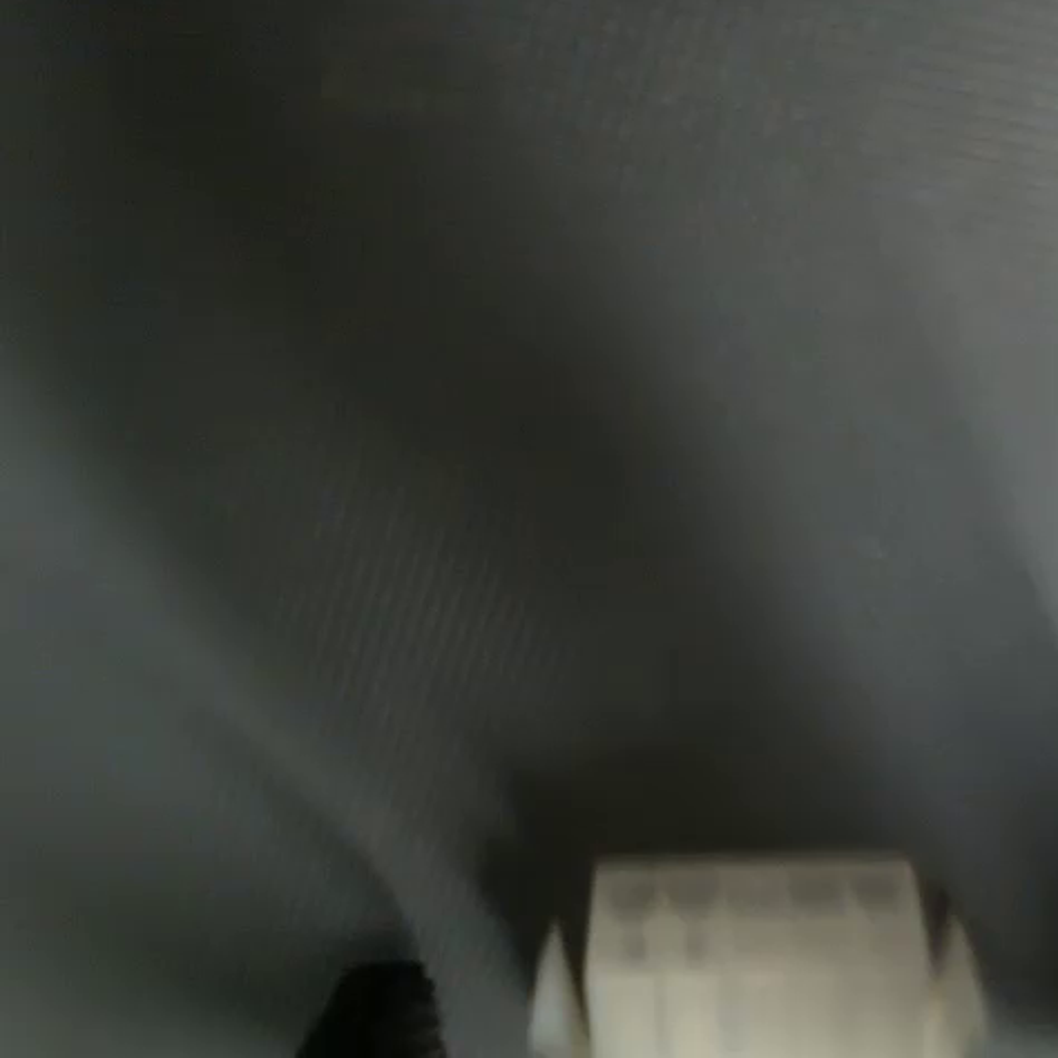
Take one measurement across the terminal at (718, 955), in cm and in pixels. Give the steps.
Actual span ≈ 3.1 cm
Edge pixels: (543, 955), (974, 955)
Span in pixels = 974 − 543 = 431 px
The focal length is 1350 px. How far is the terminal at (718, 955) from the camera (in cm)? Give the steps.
Distance from the camera = focal length × actual span / span in pixels = 1350 × 3.1 / 431 = 9.7 cm
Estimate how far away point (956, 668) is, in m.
0.094
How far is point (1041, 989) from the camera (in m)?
0.109
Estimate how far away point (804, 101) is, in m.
0.075
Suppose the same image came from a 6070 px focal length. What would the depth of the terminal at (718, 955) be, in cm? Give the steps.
Distance from the camera = focal length × actual span / span in pixels = 6070 × 3.1 / 431 = 43.7 cm
